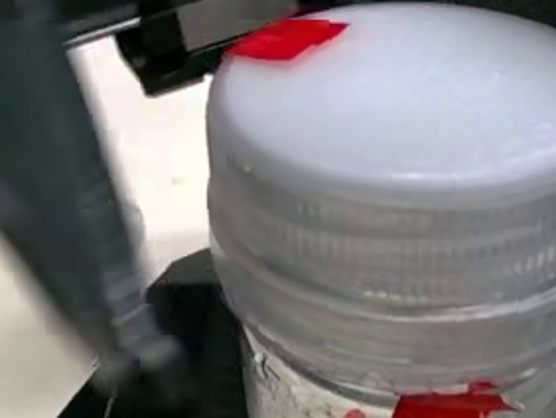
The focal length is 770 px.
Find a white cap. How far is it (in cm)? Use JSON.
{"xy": [418, 176], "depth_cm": 5.4}
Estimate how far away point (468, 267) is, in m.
0.056
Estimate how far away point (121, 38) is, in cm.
11.8
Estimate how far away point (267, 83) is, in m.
0.064
